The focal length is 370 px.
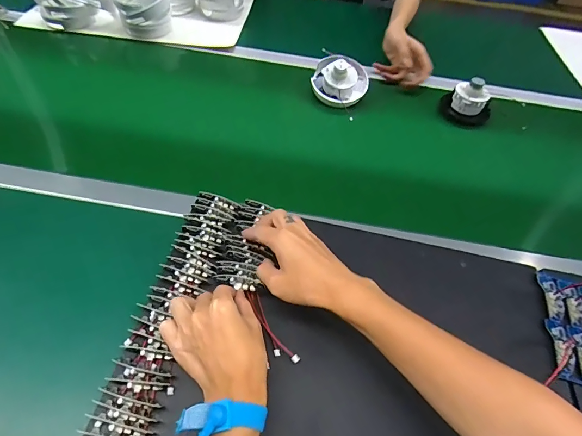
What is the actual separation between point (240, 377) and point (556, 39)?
1423mm

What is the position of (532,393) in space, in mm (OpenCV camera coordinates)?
(186, 135, 285)

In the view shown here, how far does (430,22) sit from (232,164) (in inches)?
66.89

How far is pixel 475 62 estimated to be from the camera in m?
1.964

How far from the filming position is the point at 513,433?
28.0 cm

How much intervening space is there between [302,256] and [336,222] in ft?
0.587

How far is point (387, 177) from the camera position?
74.5 cm

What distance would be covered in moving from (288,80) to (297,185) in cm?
23.9

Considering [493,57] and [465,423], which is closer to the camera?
[465,423]

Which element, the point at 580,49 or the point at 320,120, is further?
the point at 580,49

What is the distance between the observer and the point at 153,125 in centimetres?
91.0

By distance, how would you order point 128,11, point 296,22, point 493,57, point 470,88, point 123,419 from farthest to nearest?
point 493,57
point 296,22
point 128,11
point 470,88
point 123,419

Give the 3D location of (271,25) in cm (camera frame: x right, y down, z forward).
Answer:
(-5.9, -57.4, 110.7)

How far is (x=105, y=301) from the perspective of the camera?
567 millimetres

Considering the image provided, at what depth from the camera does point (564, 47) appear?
1184 millimetres

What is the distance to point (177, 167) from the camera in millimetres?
933

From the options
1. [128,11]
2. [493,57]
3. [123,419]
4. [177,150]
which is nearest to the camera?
[123,419]

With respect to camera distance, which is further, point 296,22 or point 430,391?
point 296,22

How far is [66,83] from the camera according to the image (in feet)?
2.906

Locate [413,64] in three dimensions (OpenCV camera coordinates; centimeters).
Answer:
(24.5, -30.8, 74.5)

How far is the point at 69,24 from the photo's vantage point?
0.789 m

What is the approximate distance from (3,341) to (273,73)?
0.677 metres

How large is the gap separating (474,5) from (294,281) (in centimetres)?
202.0
